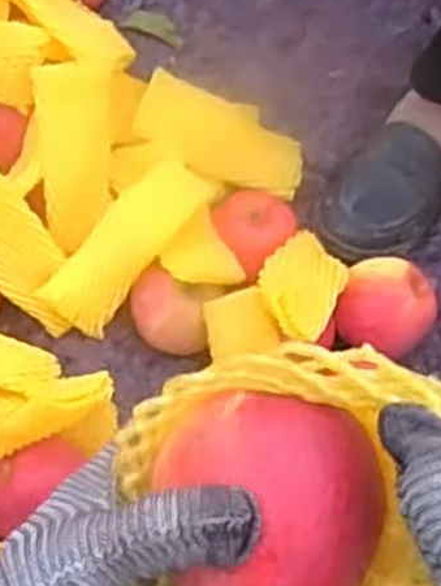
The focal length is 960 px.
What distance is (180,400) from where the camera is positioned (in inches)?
12.30

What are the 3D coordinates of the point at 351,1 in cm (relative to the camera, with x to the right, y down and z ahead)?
(13.1, -29.3, 99.6)

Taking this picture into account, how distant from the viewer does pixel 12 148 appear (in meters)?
0.811

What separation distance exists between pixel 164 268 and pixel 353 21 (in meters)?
0.380

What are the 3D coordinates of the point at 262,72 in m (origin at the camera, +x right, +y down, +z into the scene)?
(0.039, -0.215, 0.952)

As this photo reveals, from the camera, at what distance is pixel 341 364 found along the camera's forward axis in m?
0.289

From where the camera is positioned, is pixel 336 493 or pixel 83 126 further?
pixel 83 126

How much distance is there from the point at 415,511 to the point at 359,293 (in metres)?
0.528

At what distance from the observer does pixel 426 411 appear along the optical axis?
0.869 feet

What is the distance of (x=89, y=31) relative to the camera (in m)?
0.819

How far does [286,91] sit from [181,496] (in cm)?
71.4

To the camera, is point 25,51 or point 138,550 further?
point 25,51

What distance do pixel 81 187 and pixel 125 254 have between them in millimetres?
67

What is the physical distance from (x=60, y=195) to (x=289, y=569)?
545mm

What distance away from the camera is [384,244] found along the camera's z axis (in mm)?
842

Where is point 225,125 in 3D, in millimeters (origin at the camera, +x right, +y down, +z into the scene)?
(3, -144, 838)

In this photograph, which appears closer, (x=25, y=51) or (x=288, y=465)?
(x=288, y=465)

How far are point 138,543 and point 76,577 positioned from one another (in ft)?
0.075

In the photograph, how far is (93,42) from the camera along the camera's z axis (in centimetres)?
81.3

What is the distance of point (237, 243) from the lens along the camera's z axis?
2.564ft

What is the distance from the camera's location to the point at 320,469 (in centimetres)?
28.9
